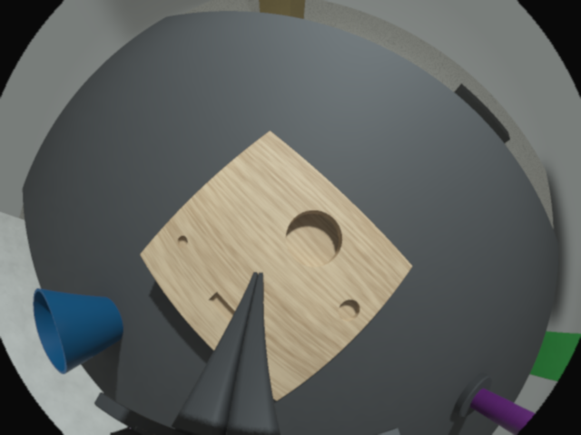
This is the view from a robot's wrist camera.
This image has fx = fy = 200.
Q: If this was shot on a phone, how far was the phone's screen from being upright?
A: 77°
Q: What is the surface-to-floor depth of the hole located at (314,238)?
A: 0.4 inches
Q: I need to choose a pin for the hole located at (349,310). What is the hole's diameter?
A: 0.7 inches
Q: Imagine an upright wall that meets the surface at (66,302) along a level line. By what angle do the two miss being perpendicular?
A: 82°
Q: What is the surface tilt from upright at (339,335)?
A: 90°
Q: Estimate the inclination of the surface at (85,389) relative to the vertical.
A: 0°
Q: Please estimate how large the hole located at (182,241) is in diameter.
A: 0.4 inches
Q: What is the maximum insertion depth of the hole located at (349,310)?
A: 0.2 inches
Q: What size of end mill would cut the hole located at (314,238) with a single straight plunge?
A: 1.7 inches
